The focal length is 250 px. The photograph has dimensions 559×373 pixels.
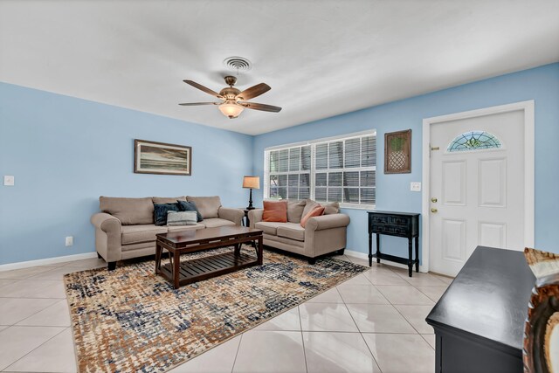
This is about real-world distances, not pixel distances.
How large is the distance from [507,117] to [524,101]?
20 centimetres

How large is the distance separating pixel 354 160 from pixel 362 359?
315 cm

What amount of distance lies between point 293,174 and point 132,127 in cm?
309

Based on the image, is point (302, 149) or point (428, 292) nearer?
point (428, 292)

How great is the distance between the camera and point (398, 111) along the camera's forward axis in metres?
3.64

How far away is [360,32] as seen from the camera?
2068mm

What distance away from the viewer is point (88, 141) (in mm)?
3842

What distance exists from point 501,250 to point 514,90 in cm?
216

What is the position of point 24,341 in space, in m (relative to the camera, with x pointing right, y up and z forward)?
(-1.82, -1.11, 1.76)

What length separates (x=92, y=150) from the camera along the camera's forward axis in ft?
12.7

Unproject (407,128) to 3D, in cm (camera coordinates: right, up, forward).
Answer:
(183, 82, 355)

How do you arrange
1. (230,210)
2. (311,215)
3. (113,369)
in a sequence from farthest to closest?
(230,210)
(311,215)
(113,369)

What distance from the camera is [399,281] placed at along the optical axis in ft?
9.91

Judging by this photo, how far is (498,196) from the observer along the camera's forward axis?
2.83m

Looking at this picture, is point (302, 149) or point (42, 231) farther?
point (302, 149)

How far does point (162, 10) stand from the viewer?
1.83 metres

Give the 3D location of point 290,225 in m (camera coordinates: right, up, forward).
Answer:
(0.18, -0.65, 4.11)

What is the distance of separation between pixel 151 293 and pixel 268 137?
4062 mm

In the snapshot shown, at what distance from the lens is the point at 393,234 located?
334 centimetres

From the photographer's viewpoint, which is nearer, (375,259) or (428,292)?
(428,292)

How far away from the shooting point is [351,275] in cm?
317

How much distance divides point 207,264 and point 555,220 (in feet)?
12.7

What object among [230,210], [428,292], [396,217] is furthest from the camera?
[230,210]
